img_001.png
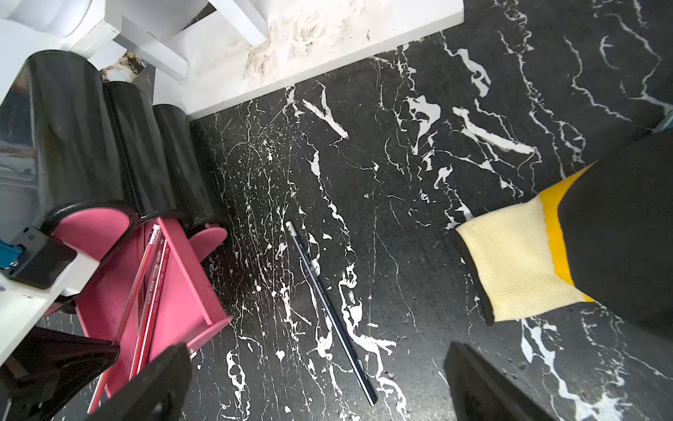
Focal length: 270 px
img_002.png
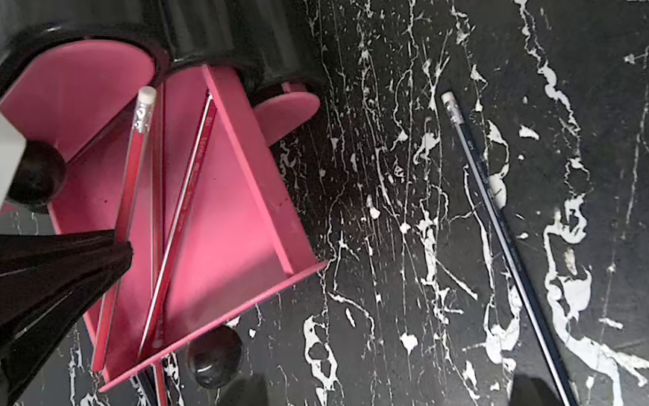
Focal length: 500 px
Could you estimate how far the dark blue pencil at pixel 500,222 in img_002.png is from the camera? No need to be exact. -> 263 millimeters
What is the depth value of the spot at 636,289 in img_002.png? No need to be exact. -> 228 millimeters
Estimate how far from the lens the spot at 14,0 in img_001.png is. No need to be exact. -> 220 millimeters
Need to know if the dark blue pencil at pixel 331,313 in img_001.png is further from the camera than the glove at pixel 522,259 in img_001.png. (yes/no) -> yes
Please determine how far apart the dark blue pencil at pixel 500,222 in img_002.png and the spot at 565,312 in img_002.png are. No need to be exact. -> 51 millimeters
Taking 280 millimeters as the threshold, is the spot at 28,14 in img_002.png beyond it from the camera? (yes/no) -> no
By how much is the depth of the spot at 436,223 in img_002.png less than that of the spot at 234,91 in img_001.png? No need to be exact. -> 74 millimeters
